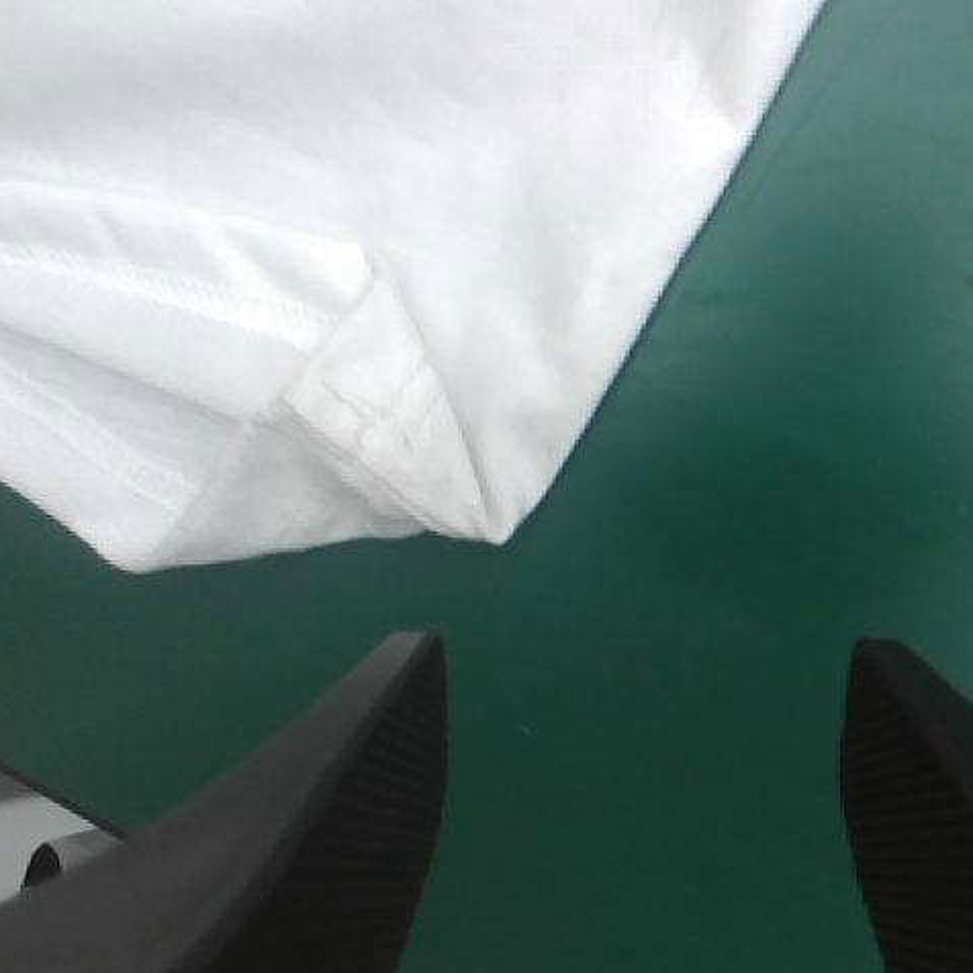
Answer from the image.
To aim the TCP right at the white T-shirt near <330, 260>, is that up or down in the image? up
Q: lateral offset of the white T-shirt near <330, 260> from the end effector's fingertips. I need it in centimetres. left: 5.5
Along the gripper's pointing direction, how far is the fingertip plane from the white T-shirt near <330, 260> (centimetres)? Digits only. 7.6
